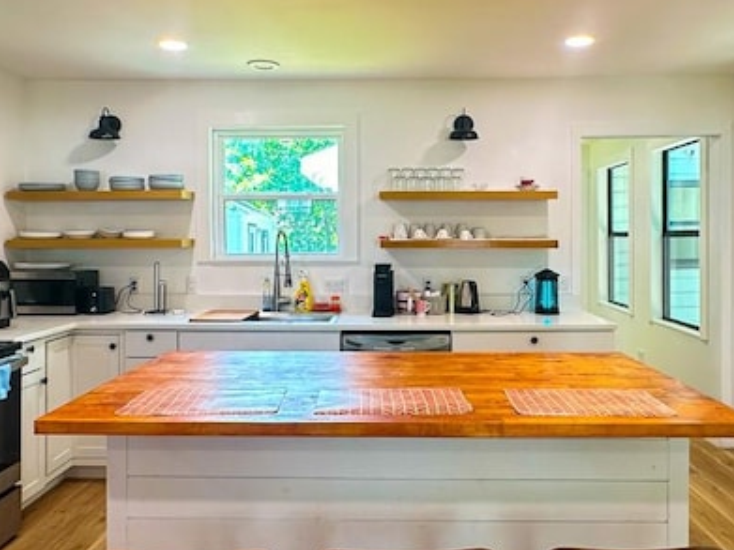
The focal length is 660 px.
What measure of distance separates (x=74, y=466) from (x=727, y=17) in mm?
4288

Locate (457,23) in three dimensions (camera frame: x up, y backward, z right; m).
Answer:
(1.23, -3.14, 0.44)

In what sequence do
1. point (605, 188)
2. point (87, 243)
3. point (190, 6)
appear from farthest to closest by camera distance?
1. point (605, 188)
2. point (87, 243)
3. point (190, 6)

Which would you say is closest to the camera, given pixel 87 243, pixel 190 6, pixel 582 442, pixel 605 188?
pixel 582 442

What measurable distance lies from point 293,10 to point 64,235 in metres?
2.25

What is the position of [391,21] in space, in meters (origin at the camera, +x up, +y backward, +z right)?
(1.23, -3.12, 0.12)

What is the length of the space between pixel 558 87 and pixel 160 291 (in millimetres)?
2983

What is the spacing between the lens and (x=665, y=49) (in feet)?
11.8

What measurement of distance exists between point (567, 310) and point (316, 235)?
5.77 ft

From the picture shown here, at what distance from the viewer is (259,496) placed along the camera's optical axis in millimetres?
1978

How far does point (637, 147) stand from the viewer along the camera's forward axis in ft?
17.8

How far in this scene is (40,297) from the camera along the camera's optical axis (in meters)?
4.22

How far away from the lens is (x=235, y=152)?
4.49m

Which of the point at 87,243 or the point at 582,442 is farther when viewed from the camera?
the point at 87,243

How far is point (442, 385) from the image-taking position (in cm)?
211

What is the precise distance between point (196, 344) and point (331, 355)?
1.49 metres

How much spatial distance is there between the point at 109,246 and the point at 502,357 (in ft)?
9.18

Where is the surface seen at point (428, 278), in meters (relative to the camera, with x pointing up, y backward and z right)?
(-0.02, -4.40, 0.42)

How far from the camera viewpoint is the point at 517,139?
171 inches

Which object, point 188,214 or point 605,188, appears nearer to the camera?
point 188,214

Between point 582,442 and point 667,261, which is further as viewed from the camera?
point 667,261

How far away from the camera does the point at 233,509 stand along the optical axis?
1979mm

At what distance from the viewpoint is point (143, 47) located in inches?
142
